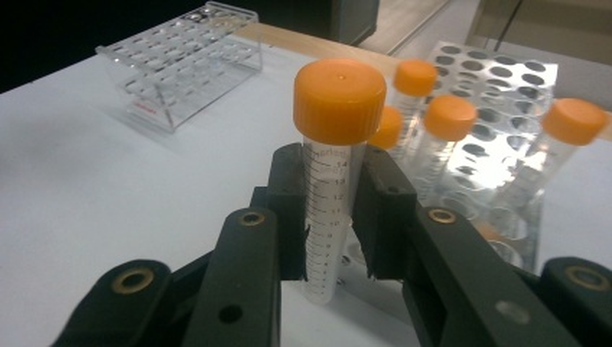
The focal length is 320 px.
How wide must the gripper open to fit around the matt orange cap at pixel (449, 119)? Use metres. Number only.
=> 0.019
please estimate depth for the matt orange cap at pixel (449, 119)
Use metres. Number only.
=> 0.131
